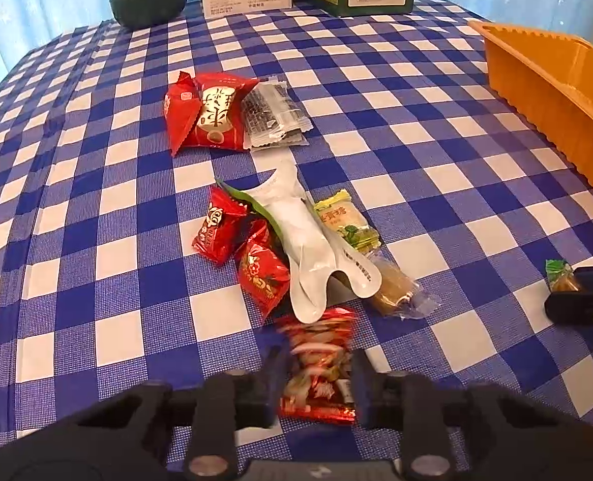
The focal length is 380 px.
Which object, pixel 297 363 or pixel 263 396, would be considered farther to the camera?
pixel 297 363

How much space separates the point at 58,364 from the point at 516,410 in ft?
0.675

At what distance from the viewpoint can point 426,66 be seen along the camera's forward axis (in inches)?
14.39

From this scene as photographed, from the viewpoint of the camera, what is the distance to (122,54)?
421mm

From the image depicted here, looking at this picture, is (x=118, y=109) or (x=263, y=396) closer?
(x=263, y=396)

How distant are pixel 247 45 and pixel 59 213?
0.925ft

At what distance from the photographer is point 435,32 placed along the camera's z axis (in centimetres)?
42.1

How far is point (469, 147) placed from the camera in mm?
273

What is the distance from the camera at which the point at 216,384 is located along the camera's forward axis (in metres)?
0.091

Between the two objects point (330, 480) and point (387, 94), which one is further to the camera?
point (387, 94)

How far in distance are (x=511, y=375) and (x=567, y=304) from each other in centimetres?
4.9

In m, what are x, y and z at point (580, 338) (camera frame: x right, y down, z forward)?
(0.160, 0.053, 0.165)

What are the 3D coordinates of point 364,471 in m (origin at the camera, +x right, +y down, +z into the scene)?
(0.011, 0.040, 0.056)

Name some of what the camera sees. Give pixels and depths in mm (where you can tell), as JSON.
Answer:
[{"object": "dark clear packet", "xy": [276, 113]}, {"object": "big red packet", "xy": [208, 113], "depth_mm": 256}, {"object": "white pouch", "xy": [312, 244], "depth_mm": 183}, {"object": "red snack packet", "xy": [319, 365], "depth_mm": 154}, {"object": "green-yellow packet", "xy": [348, 220], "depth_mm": 209}, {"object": "clear-wrapped brown bar", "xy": [395, 289]}]

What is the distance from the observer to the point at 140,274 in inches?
8.03

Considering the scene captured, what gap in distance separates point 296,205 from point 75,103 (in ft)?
0.993

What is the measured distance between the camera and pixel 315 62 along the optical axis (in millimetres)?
361

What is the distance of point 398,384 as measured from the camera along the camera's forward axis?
95mm
